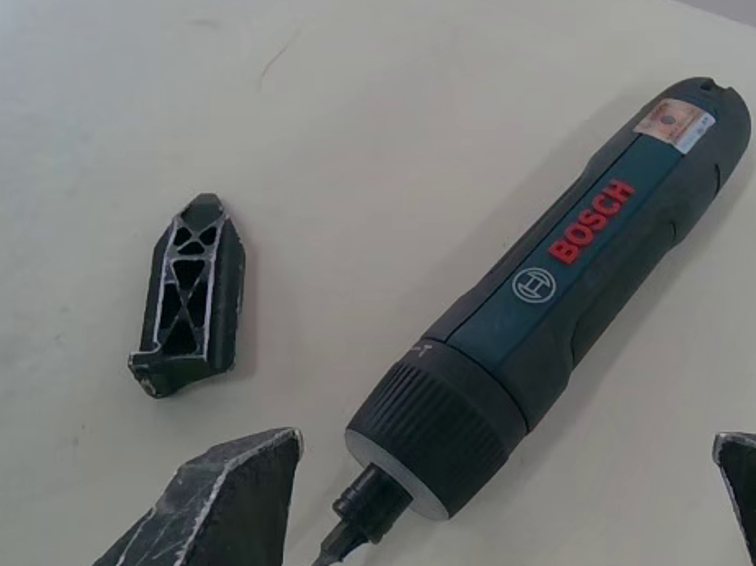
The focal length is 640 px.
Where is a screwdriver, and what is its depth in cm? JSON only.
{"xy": [444, 421], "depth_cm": 15.3}
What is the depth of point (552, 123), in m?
0.23
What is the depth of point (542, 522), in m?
0.17
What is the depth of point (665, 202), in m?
0.19
